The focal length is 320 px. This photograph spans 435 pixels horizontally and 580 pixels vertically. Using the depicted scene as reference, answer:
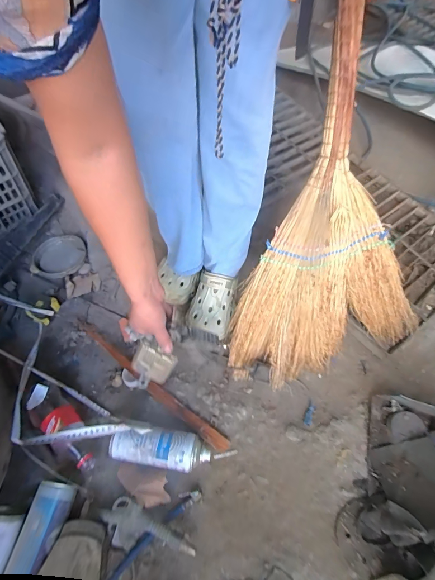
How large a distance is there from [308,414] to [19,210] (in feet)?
3.09

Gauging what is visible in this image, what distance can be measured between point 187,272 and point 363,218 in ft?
1.30

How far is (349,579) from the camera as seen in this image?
1.725 feet

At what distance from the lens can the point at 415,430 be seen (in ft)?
2.04

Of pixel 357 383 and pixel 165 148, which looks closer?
pixel 165 148

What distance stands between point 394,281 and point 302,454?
41.2 centimetres

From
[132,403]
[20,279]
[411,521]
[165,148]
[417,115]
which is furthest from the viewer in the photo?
[417,115]

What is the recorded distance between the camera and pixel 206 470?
2.001ft

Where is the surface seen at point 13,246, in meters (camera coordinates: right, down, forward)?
(-0.524, -0.113, 0.824)

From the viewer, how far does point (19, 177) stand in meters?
0.85

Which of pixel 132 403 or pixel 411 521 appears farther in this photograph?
pixel 132 403

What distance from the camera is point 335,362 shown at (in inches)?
29.32

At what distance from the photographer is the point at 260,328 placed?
2.234 ft

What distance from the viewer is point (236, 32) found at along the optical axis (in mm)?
253

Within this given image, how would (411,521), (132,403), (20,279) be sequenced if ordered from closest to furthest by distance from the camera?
(411,521) → (132,403) → (20,279)

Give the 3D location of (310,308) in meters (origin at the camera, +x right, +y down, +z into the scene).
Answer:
(0.201, 0.040, 0.693)

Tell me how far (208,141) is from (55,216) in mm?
639

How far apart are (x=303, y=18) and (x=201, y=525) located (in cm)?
82.7

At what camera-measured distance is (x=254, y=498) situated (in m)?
0.58

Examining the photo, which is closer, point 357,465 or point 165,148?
point 165,148

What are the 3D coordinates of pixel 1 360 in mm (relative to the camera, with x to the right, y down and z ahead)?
(-468, 152, 694)

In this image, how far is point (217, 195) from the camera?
59.7 centimetres
